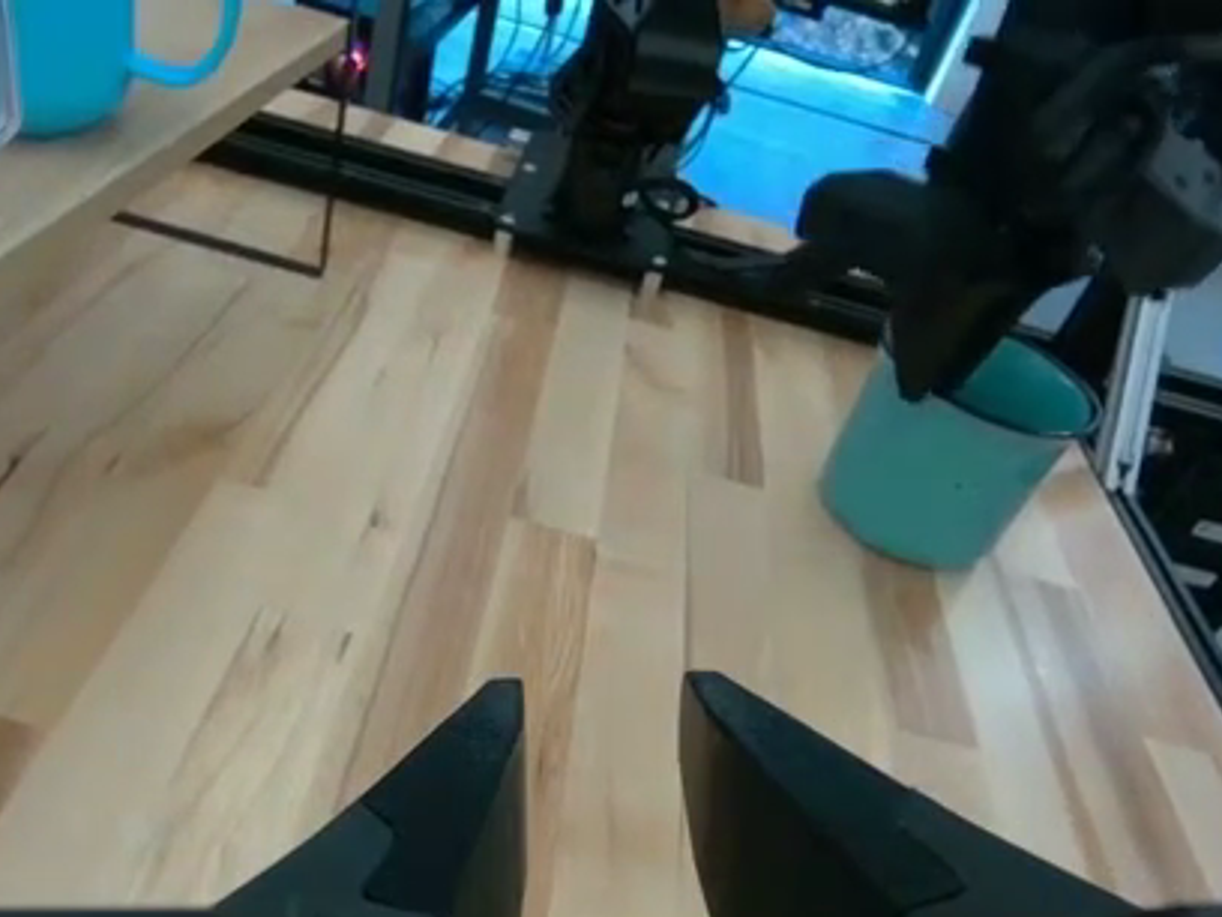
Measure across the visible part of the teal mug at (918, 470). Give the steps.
Actual size ≈ 13.4 cm
Edge pixels: (859, 540), (1024, 346)
Apparent size = √((1024 − 859)² + (540 − 346)²) = 255 px
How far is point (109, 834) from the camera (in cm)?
30.0
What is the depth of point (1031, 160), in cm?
35.6
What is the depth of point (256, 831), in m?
0.312
